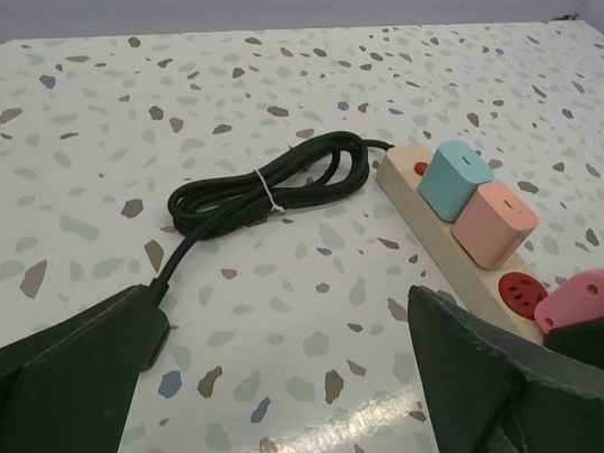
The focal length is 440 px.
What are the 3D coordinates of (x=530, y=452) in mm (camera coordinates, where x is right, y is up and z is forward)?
(38, -37, 72)

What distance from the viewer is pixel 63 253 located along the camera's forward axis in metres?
0.290

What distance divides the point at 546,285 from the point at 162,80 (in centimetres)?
38.9

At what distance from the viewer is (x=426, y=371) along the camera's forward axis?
0.129 meters

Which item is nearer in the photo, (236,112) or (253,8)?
(236,112)

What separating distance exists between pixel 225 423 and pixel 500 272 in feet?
0.686

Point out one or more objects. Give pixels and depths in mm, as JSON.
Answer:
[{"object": "strip", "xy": [403, 180], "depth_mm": 358}, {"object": "pink plug", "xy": [589, 298], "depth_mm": 249}]

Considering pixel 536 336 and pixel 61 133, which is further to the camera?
pixel 61 133

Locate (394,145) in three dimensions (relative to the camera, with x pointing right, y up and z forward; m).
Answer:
(0.090, 0.079, 0.426)

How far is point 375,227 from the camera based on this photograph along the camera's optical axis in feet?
1.163

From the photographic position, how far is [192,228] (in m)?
0.308

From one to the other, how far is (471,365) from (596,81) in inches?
26.01

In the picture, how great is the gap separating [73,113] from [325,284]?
0.855 ft

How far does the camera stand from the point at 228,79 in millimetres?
444

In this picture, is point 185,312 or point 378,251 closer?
point 185,312

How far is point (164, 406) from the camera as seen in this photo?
24.4 cm

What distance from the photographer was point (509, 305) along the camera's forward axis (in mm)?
292

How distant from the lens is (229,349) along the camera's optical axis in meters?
0.270
